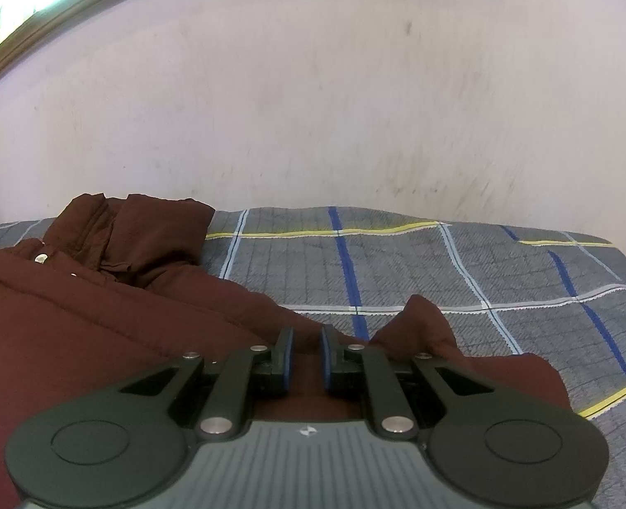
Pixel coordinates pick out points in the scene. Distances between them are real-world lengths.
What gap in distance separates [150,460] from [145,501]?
0.40 inches

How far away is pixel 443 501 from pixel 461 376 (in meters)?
0.044

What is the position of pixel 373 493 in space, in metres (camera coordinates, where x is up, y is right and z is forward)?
(-0.038, 0.010, 0.037)

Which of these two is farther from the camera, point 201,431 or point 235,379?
point 235,379

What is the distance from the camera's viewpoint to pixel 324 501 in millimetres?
36

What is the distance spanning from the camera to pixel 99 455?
0.038 meters

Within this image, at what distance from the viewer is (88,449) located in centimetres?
3.8

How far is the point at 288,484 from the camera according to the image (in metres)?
0.040

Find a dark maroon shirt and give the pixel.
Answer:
[117,299]

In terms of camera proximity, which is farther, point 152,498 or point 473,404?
point 473,404

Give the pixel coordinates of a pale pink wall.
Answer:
[311,109]

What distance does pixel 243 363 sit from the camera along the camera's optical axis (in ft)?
0.271

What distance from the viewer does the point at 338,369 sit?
8.7 centimetres

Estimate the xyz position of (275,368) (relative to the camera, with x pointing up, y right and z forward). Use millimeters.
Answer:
(-34, -11, 87)

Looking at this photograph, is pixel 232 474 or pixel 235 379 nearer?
pixel 232 474

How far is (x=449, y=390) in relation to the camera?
0.065 metres

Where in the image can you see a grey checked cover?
(435, 270)

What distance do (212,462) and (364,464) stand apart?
0.088ft

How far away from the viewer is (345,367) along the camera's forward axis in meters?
0.089
